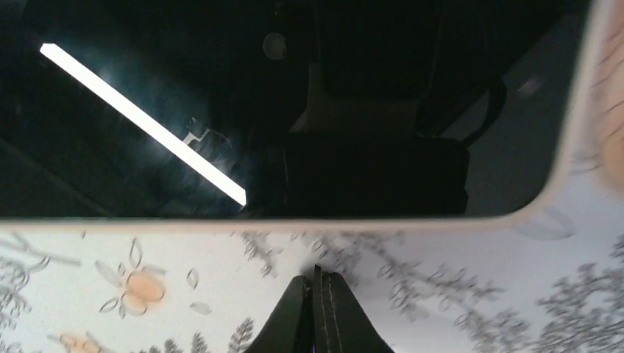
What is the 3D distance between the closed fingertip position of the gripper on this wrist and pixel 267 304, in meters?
0.018

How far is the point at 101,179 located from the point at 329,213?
0.059 metres

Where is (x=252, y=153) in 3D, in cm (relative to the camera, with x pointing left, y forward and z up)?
(1.4, 7.1, 0.6)

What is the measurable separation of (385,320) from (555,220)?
5.4cm

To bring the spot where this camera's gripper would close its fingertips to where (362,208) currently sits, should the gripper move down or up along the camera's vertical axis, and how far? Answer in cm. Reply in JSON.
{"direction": "up", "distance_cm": 2.7}

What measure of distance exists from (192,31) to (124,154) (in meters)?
0.034

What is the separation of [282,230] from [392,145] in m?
0.040

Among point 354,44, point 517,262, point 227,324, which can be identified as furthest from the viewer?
point 227,324

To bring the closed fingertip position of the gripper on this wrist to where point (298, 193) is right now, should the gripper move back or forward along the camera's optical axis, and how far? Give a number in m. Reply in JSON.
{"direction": "back", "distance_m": 0.023}

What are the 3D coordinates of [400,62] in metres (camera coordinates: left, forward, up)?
(-0.017, 0.063, 0.023)

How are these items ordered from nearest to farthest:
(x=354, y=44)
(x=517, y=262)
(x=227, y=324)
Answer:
(x=354, y=44) → (x=517, y=262) → (x=227, y=324)

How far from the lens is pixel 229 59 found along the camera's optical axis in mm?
66

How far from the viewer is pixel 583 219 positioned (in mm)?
78

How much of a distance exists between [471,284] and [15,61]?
0.130m

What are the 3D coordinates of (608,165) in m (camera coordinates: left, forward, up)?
(-0.068, 0.072, 0.003)

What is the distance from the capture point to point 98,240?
98 millimetres

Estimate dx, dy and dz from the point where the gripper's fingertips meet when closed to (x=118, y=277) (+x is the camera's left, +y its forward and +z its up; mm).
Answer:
(66, 8, 2)

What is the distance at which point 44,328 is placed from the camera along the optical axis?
11.8 centimetres

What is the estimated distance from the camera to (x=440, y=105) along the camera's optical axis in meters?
0.065

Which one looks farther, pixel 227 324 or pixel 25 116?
pixel 227 324

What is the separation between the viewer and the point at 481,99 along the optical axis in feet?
0.208

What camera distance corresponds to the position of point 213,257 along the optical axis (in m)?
0.095

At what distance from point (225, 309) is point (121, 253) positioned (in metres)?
0.038

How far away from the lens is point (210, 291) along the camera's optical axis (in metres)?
0.101

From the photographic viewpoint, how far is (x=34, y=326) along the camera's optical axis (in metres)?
0.118

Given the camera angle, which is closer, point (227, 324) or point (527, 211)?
point (527, 211)

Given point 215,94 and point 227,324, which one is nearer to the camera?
point 215,94
